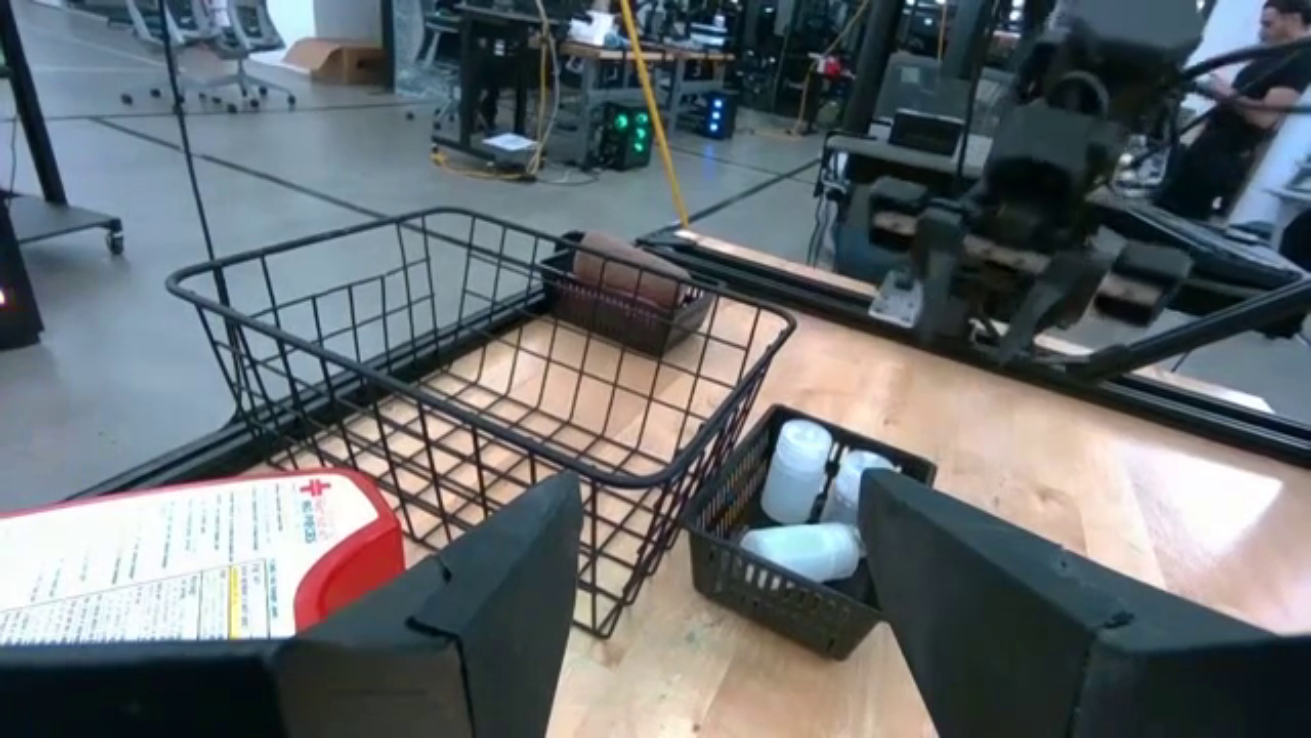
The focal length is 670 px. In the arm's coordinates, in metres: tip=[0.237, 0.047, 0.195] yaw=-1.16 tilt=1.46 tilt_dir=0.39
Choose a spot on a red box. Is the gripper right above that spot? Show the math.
Red box: at (185, 575)
Where the gripper would land: below the picture
Offset right in the picture ~ -0.152 m
Offset up in the picture ~ 0.080 m
Picture right, in the arm's axes = (cos(yaw), sin(yaw)) = (cos(-1.16), sin(-1.16)) = (0.399, -0.917)
Picture up, in the arm's axes = (-sin(yaw), cos(yaw)) = (0.917, 0.399)
Move = offset right * picture right + offset up * picture up = -0.152 * (0.399, -0.917) + 0.080 * (0.917, 0.399) = (0.013, 0.171) m
Target = tip + move = (0.237, 0.047) + (0.013, 0.171) = (0.250, 0.218) m
Distance to move = sqrt(0.013**2 + 0.171**2) = 0.171 m
Lined up (within 0.02 m)? 0.171 >= 0.02, so no
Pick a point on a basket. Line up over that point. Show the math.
Basket: at (492, 390)
Where the gripper would land: below the picture
Offset right in the picture ~ -0.107 m
Offset up in the picture ~ 0.372 m
Picture right, in the arm's axes = (cos(yaw), sin(yaw)) = (cos(-1.16), sin(-1.16)) = (0.399, -0.917)
Picture up, in the arm's axes = (-sin(yaw), cos(yaw)) = (0.917, 0.399)
Move = offset right * picture right + offset up * picture up = -0.107 * (0.399, -0.917) + 0.372 * (0.917, 0.399) = (0.298, 0.247) m
Target = tip + move = (0.237, 0.047) + (0.298, 0.247) = (0.535, 0.294) m
Distance to move = sqrt(0.298**2 + 0.247**2) = 0.387 m
Lined up already (within 0.02 m)? 0.387 >= 0.02, so no
